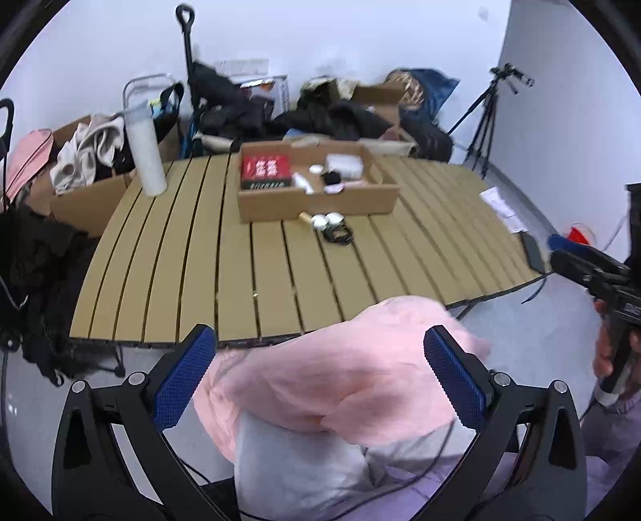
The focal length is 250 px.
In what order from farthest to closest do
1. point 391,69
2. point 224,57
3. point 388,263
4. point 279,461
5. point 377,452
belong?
point 391,69 > point 224,57 > point 388,263 > point 377,452 > point 279,461

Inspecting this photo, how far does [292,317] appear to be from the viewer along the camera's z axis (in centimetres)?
33.3

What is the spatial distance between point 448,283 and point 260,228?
1.179 feet

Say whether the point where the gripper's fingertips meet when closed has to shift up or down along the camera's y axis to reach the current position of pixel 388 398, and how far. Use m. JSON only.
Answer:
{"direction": "down", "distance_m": 0.102}

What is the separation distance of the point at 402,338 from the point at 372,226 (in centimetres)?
28.4

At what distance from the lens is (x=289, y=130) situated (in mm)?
863

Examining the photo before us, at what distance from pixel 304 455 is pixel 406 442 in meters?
0.121

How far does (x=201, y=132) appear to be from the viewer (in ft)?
2.173

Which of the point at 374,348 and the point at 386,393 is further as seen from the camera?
the point at 374,348

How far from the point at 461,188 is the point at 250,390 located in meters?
0.763

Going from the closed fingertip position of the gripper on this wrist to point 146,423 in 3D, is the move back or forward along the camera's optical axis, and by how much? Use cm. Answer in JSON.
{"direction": "back", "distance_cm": 8.9}

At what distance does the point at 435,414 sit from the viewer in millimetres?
201

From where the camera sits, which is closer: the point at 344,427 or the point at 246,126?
the point at 344,427

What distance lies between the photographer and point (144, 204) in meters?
0.455

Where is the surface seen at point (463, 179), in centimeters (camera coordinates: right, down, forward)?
(49.7, -25.7, 71.2)

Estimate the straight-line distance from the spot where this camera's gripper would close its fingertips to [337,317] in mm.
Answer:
218

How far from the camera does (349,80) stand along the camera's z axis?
2.900 feet

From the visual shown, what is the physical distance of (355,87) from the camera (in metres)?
0.680

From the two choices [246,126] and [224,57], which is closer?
[246,126]

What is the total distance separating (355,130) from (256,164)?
36.0 centimetres

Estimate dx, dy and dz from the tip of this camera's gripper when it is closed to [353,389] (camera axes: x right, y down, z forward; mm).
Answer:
(34, 95, 81)

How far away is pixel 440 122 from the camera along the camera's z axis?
117.2 cm

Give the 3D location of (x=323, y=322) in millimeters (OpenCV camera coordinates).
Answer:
(7, 93, 333)

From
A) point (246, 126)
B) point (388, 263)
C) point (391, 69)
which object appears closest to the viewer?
point (388, 263)

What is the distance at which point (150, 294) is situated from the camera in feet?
1.051

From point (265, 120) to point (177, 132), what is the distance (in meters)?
0.416

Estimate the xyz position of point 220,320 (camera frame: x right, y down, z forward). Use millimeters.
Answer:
(-135, 90, 314)
